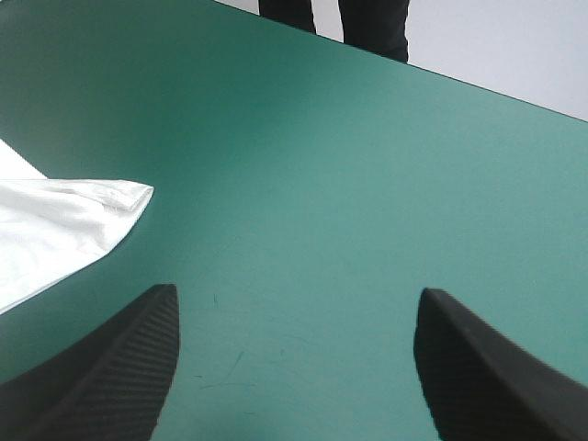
### How far away from the viewer does pixel column 410, row 194 sit?
49.7 cm

### How far away from the viewer does pixel column 365, row 349 sit?
41.4 cm

### How far away from the viewer does pixel column 50, row 310 sit?
39.8 cm

### How far away from the viewer does pixel column 572, row 339 sit?
44.1 cm

